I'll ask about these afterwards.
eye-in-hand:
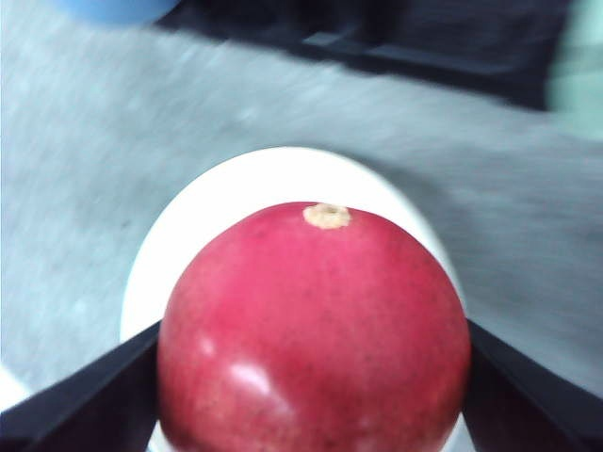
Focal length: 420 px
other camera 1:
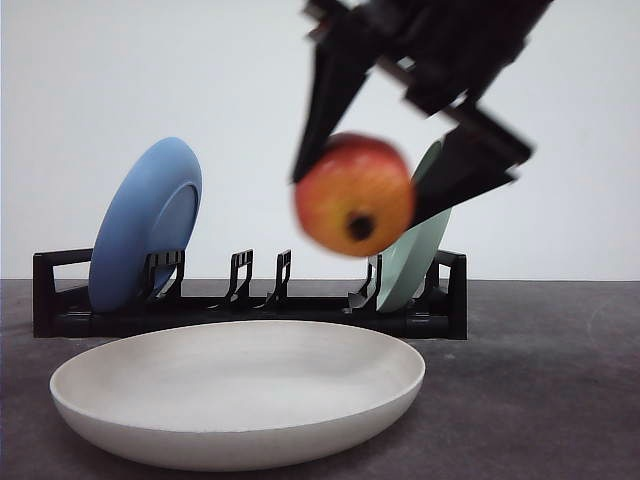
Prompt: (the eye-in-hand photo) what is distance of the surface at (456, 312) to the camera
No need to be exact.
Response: 0.09 metres

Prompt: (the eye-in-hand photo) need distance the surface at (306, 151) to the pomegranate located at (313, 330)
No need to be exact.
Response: 0.18 metres

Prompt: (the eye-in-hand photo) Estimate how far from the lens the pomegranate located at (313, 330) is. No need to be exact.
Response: 0.07 metres

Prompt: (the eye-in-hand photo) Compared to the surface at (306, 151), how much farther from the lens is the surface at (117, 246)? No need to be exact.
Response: 0.08 metres

